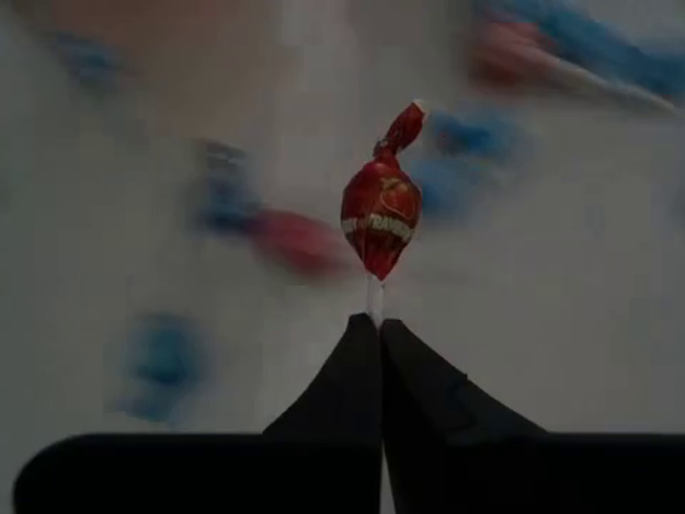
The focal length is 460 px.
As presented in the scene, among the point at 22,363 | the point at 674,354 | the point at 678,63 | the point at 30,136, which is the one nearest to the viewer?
the point at 674,354

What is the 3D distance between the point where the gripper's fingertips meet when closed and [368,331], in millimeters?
12

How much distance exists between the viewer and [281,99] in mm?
221

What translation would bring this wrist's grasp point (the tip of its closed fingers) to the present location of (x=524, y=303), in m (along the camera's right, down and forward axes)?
(0.054, -0.003, 0.050)

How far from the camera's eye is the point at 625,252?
0.541 feet

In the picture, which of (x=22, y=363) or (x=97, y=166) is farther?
(x=97, y=166)

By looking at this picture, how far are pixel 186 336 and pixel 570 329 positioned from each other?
13.2 centimetres

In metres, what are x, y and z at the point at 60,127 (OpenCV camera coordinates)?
(-0.141, -0.065, 0.228)

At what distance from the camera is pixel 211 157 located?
20.7 centimetres

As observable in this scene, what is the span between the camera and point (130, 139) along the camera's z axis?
0.219m

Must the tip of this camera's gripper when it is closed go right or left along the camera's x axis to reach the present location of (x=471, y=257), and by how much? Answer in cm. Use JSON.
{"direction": "right", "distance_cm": 3.8}

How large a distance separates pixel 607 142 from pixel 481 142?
50 mm

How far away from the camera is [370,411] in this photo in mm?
63

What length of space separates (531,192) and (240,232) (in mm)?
116

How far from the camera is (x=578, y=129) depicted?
194 mm

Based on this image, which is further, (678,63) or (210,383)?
(678,63)

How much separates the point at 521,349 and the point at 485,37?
133mm

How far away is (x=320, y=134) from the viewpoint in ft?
0.680

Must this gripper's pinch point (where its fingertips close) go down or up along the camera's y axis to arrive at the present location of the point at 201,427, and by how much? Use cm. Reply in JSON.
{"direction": "down", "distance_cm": 3.7}

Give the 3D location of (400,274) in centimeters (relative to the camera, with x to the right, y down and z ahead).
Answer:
(2.1, 0.6, 17.0)

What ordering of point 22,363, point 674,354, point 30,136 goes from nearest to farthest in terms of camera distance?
1. point 674,354
2. point 22,363
3. point 30,136

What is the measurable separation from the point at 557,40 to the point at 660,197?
81mm

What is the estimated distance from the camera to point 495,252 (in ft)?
0.559

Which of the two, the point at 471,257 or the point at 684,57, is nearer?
the point at 471,257

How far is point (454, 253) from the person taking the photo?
0.563ft

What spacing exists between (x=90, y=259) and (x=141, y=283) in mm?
28

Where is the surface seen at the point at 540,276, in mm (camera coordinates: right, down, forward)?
(70, 7, 164)
